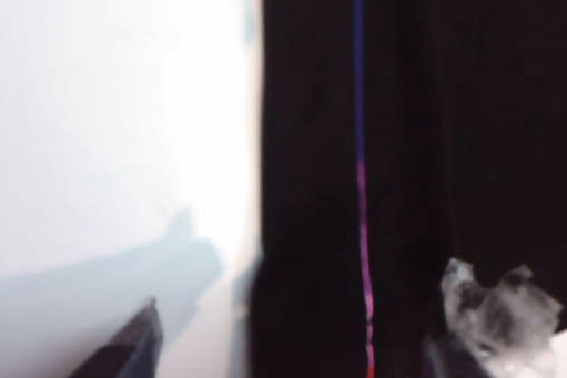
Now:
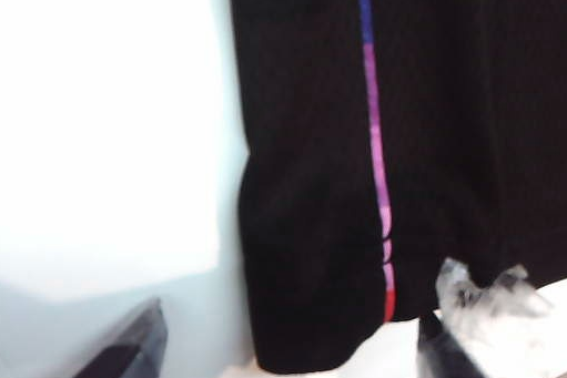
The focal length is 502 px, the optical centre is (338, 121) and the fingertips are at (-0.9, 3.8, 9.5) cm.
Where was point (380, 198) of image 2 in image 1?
[365, 288]
